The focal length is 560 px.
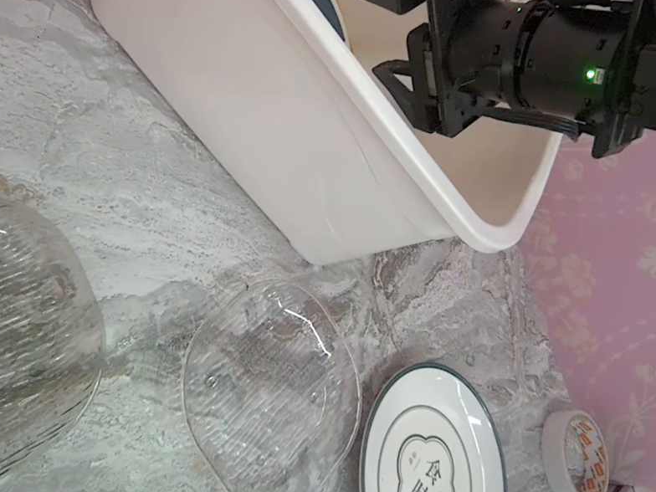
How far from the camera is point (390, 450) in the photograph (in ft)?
1.601

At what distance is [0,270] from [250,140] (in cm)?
17.9

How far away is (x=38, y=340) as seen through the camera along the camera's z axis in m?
0.338

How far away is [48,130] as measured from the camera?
1.206ft

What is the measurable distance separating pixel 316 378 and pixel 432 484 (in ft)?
0.477

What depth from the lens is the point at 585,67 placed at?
0.943 ft

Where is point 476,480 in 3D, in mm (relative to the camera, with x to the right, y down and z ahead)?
(136, 202, 542)

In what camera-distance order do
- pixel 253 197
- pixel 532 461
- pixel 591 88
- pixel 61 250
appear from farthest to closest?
pixel 532 461, pixel 253 197, pixel 61 250, pixel 591 88

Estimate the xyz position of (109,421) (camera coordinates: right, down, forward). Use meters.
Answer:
(-0.139, 0.102, 0.354)

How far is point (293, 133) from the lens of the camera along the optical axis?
36.9 centimetres

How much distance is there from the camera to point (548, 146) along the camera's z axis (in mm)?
413

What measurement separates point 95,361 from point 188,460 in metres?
0.089

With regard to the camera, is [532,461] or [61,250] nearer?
[61,250]

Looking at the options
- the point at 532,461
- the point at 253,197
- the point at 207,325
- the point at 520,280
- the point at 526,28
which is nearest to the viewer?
the point at 526,28

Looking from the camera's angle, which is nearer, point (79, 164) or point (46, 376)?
point (46, 376)

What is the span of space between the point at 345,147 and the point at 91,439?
0.230 m

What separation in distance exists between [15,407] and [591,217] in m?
0.619

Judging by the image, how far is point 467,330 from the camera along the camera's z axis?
1.958 ft

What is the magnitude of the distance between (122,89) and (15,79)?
73 millimetres

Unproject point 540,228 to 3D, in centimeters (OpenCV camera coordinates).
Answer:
(26.6, -2.2, 72.8)

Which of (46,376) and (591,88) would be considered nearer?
(591,88)

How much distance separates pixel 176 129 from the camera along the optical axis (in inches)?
16.91

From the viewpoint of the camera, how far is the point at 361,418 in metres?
0.483
